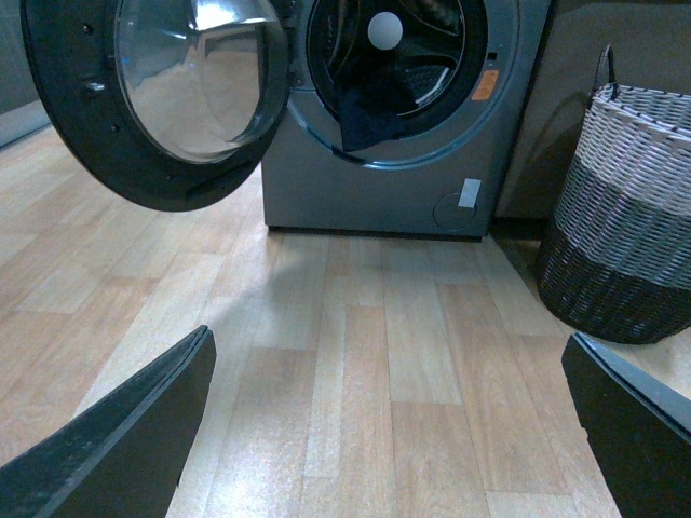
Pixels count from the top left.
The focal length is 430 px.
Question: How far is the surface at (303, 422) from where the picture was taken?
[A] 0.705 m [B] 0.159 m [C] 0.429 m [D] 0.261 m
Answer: [A] 0.705 m

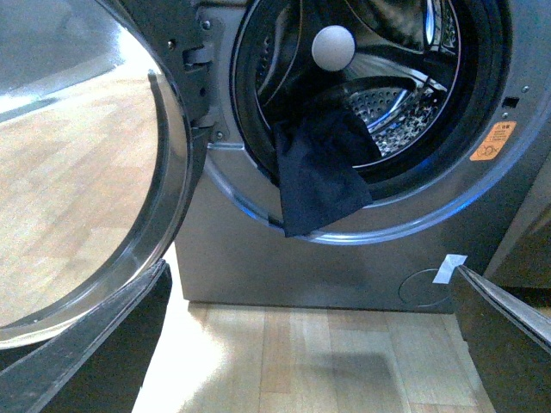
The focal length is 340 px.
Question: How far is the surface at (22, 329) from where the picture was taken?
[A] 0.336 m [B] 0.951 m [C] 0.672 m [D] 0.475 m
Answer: [A] 0.336 m

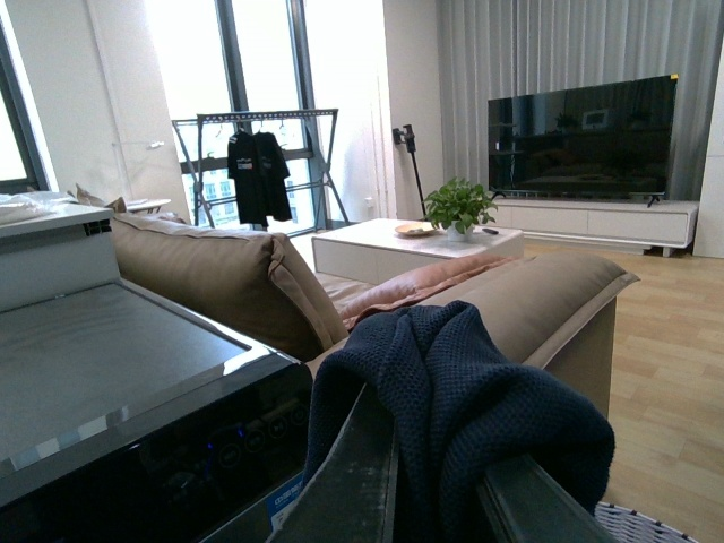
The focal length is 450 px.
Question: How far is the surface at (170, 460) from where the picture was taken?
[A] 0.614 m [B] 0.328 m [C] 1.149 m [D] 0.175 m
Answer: [B] 0.328 m

